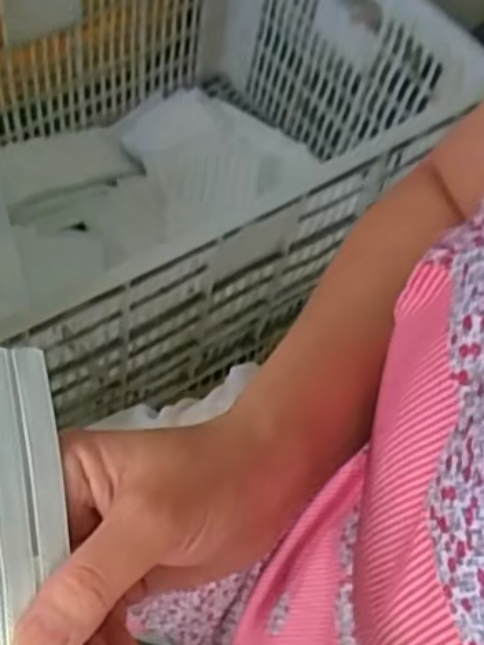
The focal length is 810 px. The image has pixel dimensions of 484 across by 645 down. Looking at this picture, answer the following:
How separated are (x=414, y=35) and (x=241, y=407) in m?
0.723

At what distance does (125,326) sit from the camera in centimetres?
72.6

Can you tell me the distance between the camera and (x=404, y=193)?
428 mm

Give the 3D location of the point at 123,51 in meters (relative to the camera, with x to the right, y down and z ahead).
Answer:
(-0.154, -0.347, 1.052)

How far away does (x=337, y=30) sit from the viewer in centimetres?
100.5

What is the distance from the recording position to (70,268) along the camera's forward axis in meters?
0.975

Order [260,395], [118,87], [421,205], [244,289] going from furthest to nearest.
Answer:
[118,87] > [244,289] > [421,205] > [260,395]

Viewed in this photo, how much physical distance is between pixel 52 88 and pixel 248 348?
42.2cm

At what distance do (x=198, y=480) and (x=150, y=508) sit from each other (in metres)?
0.022

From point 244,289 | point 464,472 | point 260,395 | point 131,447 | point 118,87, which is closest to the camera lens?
point 464,472

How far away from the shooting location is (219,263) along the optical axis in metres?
0.760

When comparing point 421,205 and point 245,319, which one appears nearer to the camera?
point 421,205

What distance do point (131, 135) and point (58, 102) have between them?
105mm

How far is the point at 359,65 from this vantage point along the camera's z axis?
39.81 inches

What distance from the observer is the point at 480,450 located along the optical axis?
8.79 inches

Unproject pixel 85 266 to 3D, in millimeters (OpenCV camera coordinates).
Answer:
(-192, -69, 981)

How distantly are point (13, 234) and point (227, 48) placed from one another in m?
0.428

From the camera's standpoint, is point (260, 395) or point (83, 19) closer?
point (260, 395)

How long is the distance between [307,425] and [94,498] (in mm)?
93

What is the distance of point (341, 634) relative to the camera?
41.9 cm

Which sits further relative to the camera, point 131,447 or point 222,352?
point 222,352

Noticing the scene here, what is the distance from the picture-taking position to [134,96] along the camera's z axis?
44.78 inches

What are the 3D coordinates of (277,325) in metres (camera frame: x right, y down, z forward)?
(0.041, 0.004, 0.985)
